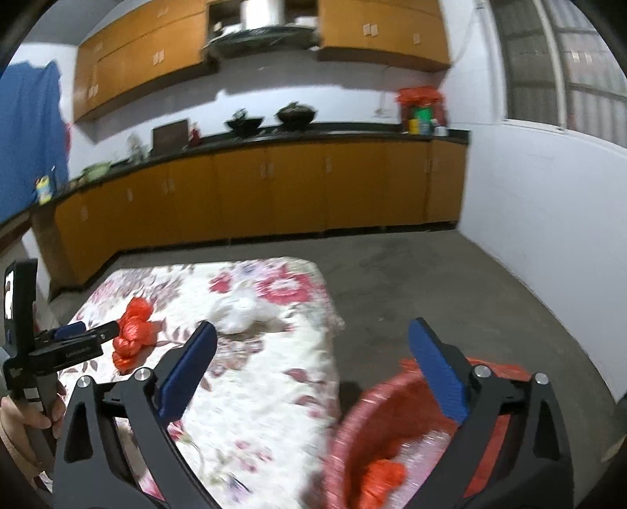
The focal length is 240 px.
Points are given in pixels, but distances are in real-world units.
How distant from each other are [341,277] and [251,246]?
75.6cm

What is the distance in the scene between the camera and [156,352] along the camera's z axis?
11.40 inches

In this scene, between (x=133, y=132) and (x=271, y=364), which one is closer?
(x=271, y=364)

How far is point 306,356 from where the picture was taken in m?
0.29

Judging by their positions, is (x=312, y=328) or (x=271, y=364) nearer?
(x=271, y=364)

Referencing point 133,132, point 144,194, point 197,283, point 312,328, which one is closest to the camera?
point 312,328

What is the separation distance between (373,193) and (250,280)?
1410 millimetres

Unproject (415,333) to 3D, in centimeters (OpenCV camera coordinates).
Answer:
(4.8, 3.7, 10.2)

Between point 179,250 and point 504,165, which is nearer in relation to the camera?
point 504,165

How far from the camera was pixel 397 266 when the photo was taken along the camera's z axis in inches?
55.87

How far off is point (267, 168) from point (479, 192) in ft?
5.16

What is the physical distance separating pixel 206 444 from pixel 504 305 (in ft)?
4.61

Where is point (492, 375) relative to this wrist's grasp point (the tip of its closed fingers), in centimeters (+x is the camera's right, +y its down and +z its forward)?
(6.0, 0.4, -7.2)

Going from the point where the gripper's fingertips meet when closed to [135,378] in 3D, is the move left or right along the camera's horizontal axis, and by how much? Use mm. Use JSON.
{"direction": "left", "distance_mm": 62}

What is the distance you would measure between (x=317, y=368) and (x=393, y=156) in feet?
5.27

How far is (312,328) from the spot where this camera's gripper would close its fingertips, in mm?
232

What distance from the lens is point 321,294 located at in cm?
45.8

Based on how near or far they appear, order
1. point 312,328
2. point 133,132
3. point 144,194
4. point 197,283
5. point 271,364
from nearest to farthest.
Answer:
point 271,364
point 312,328
point 197,283
point 144,194
point 133,132

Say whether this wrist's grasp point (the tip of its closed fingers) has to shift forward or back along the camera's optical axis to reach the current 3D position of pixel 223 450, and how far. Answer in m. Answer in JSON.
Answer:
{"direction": "forward", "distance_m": 0.046}

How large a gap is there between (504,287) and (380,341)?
2.983 feet

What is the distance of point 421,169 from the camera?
62.42 inches

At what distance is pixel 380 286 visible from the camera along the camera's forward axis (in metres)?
1.27

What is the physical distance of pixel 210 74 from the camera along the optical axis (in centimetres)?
155.9

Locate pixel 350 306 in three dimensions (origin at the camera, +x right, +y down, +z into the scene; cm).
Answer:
(17.8, 25.3, 114.3)

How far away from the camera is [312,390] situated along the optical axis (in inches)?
9.84

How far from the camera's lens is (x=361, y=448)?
21.2 cm

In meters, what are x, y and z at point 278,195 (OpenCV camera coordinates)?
(-0.242, -0.403, 1.620)
